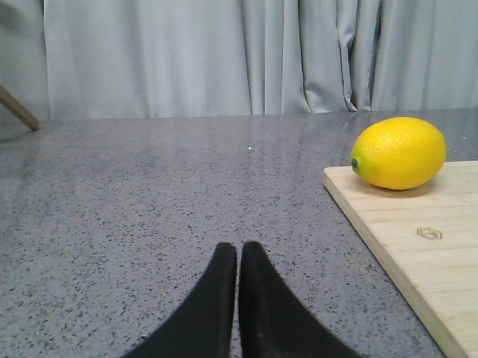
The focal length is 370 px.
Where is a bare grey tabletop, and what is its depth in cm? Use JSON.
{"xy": [149, 194], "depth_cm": 38.8}
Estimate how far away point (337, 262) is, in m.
0.271
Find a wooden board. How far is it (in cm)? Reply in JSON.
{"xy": [408, 224], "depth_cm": 28.5}
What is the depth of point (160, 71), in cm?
68.6
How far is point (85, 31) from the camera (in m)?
0.635
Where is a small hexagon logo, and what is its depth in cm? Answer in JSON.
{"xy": [429, 233], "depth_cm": 27.2}
